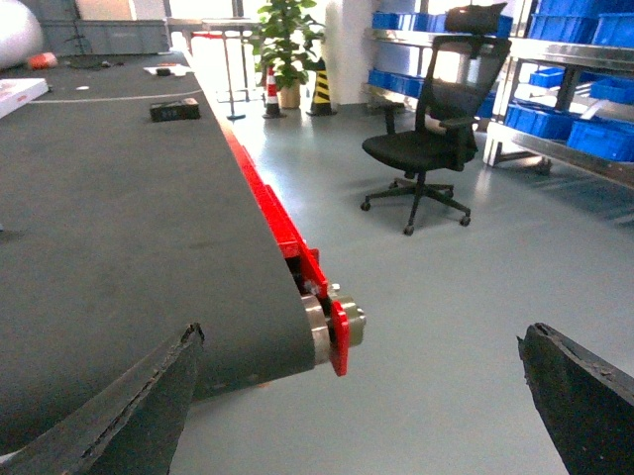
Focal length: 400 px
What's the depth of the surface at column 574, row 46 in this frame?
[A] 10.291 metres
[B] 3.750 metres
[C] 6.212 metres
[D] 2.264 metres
[D] 2.264 metres
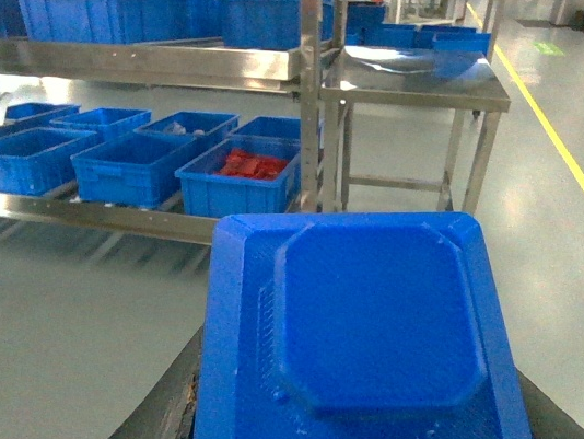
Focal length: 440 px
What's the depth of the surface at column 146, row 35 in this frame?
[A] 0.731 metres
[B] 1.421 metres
[B] 1.421 metres
